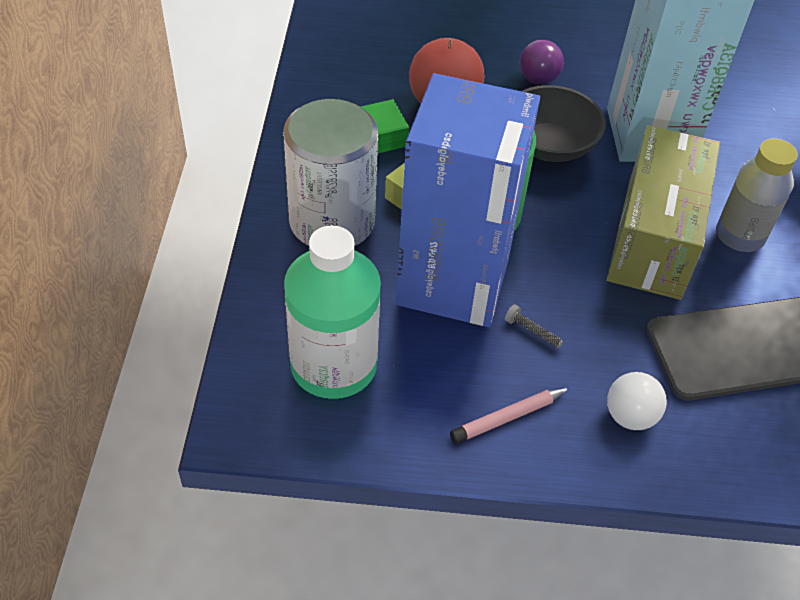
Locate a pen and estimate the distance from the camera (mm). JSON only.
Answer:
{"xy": [504, 415], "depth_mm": 752}

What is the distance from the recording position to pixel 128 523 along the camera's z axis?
1.343 metres

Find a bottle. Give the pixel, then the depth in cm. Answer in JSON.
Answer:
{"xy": [758, 196], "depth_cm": 82.6}

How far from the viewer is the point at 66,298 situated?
48.47 inches

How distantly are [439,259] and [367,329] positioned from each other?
3.51 inches

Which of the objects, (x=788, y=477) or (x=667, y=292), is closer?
(x=788, y=477)

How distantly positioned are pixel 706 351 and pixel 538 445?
0.534 ft

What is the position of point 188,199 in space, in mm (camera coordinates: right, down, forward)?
(-358, -170, 1709)

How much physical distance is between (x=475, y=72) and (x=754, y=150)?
0.906ft

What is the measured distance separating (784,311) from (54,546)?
3.021ft

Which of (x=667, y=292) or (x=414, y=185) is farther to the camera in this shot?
(x=667, y=292)

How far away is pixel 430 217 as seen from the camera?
2.405 ft

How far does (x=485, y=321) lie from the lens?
0.809 m

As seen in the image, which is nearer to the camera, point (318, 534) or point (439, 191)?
point (439, 191)

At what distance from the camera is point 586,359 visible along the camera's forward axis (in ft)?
2.621

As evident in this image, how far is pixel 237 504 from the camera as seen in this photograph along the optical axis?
136.6 cm

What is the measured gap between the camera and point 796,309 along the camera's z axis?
32.63 inches

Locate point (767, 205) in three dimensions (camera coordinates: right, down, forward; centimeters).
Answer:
(30.2, -7.8, 83.1)

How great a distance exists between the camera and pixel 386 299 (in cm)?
82.8
